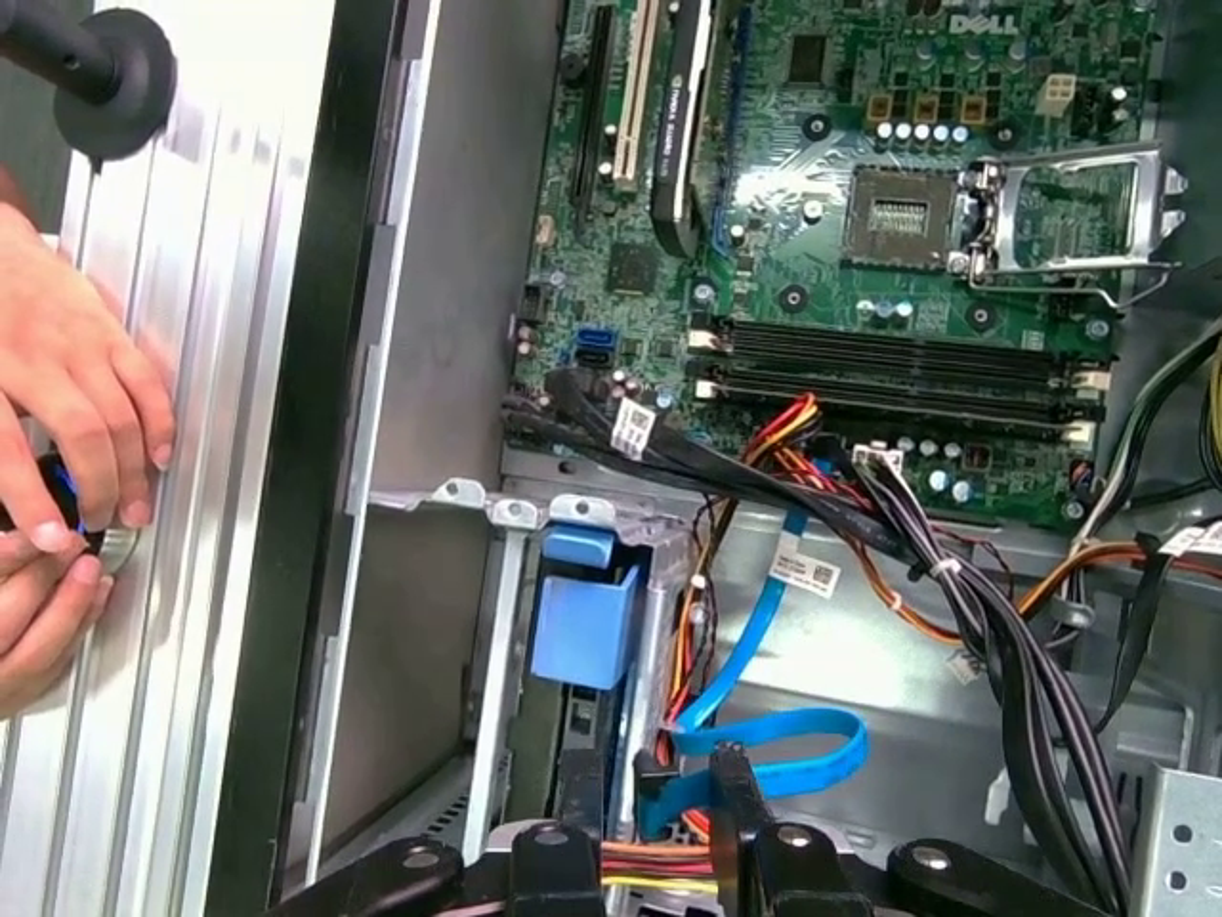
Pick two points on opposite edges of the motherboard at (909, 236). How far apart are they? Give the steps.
Physical size ≈ 24.6 cm
Opposite edges: (542, 178), (1138, 272)
Apparent size = sqrt((1138 - 542)^2 + (272 - 178)^2) = 603 px
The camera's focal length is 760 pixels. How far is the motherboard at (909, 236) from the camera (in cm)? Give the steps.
Distance from the camera = focal length * physical size / apparent size = 760 * 24.6 / 603 = 31.0 cm
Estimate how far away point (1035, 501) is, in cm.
30.0
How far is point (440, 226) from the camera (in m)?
0.263
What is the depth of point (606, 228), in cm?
34.1
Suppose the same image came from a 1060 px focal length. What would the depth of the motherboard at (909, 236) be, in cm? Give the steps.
Distance from the camera = focal length * physical size / apparent size = 1060 * 24.6 / 603 = 43.2 cm
